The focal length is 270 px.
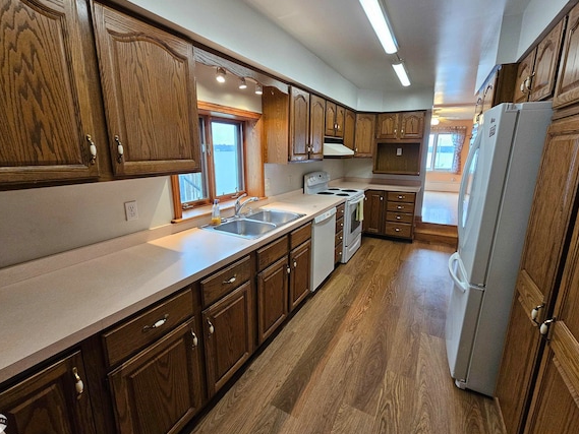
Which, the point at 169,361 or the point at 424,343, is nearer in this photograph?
the point at 169,361

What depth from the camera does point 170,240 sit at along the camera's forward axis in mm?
1783

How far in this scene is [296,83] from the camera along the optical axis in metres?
2.55

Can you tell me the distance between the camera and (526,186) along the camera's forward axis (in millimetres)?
1313

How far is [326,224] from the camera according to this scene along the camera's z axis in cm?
283

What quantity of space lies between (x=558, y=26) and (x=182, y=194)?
2511 mm

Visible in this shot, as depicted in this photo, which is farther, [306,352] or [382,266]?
[382,266]

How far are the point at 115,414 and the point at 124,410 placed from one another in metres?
0.03

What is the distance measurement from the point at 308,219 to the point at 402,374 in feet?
4.47

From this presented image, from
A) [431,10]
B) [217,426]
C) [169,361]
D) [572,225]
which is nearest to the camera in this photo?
[572,225]

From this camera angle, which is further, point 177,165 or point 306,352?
point 306,352

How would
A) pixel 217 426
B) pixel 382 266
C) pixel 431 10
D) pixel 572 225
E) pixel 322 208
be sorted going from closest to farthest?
pixel 572 225 < pixel 217 426 < pixel 431 10 < pixel 322 208 < pixel 382 266

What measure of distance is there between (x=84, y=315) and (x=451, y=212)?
21.2 ft

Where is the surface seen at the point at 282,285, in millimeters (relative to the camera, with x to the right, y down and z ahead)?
(-52, 542, 2169)

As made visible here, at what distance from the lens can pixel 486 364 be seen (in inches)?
63.8

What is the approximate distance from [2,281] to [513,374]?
2396 millimetres

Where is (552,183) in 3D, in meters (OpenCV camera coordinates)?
(1.09, -0.14, 1.06)

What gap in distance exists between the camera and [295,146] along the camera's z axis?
2.67m

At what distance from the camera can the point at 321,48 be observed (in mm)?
2634

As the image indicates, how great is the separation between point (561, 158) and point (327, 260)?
223 centimetres

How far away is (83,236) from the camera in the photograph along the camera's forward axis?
1.45 m

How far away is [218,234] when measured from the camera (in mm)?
1933

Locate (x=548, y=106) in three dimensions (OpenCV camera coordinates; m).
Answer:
(1.23, -0.53, 1.21)
